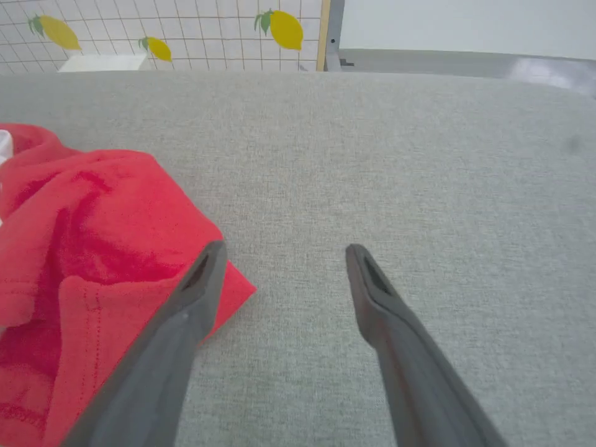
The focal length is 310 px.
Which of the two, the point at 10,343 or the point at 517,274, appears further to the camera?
the point at 517,274

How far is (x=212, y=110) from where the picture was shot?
28.0 centimetres

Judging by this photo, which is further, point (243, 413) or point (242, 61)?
point (242, 61)

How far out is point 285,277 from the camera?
7.21 inches

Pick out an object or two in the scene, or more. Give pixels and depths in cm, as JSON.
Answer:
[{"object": "garment", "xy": [45, 273], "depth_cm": 14.0}]

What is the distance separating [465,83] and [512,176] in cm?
14.5

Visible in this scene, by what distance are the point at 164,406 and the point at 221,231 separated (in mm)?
144

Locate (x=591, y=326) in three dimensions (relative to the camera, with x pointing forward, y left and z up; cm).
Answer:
(18.4, -17.1, -6.0)

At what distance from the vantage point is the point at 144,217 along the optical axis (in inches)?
6.48

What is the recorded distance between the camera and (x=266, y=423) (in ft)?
0.476

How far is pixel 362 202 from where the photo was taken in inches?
8.64

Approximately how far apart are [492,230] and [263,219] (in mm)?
154

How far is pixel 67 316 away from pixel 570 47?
1351 mm

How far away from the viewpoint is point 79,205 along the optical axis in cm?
15.5

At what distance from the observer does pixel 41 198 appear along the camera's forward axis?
0.483 feet

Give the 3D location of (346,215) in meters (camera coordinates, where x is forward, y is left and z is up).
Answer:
(0.212, -0.032, 0.005)

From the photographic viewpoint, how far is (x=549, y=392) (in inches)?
6.36

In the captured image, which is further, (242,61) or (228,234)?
(242,61)
